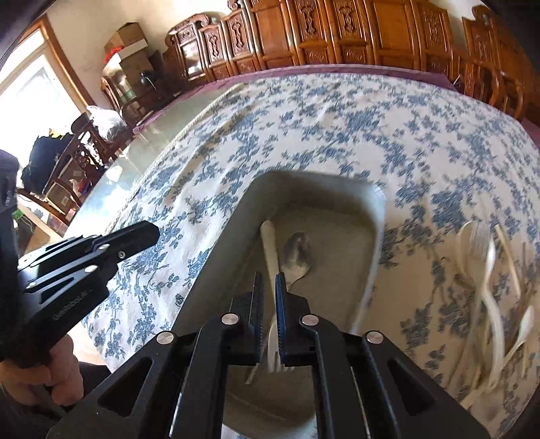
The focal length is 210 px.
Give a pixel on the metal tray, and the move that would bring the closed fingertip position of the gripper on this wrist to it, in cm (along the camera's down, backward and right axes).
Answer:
(371, 216), offset (-4.7, -4.7, 9.4)

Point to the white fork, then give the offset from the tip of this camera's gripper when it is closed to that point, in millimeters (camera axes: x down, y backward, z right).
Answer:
(270,243), offset (-21, -79, 1)

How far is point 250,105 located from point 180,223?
1.125 feet

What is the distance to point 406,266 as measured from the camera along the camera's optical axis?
6.30 inches

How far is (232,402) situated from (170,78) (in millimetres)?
2120

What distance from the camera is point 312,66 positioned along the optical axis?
0.88m

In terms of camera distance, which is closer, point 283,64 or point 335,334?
point 335,334

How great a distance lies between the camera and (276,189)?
8.08 inches

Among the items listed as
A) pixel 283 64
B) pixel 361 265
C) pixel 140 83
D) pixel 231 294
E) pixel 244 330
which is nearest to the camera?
pixel 244 330

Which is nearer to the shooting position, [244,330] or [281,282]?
[244,330]

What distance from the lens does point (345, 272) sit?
6.93 inches

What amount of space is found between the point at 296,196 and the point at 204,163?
0.694ft

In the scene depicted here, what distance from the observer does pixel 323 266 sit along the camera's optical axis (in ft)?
0.61

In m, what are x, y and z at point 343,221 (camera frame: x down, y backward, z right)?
(-0.007, -0.202, 0.076)

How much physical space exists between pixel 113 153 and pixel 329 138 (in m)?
1.65

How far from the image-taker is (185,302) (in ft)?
0.48

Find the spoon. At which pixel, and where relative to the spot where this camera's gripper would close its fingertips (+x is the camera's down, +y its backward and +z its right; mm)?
[297,252], offset (-14, -62, 26)

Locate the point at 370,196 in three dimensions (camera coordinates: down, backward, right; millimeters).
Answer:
(-27, -160, 86)

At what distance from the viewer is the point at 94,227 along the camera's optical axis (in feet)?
1.25

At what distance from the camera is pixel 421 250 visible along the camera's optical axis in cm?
16.1
